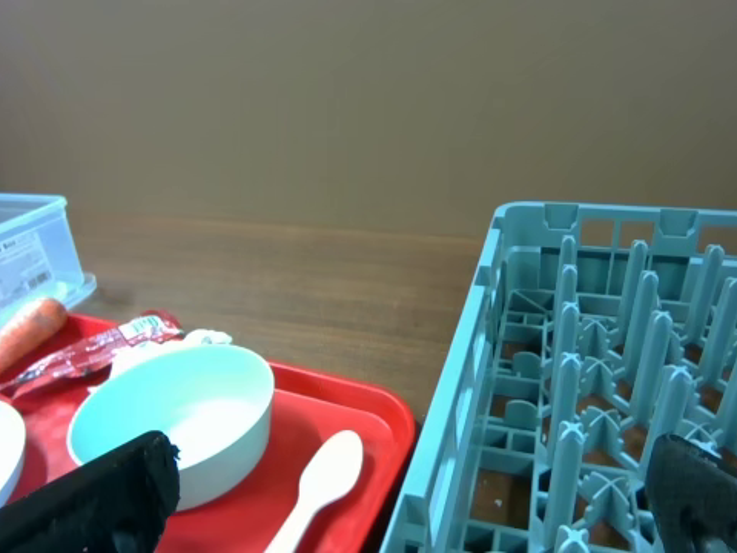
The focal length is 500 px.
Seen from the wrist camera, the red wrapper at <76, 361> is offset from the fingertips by 266 mm left.
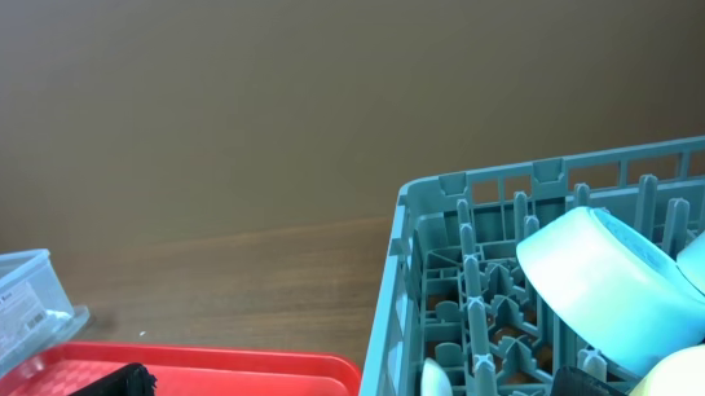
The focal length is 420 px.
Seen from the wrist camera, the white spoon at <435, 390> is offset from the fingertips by 53 mm right.
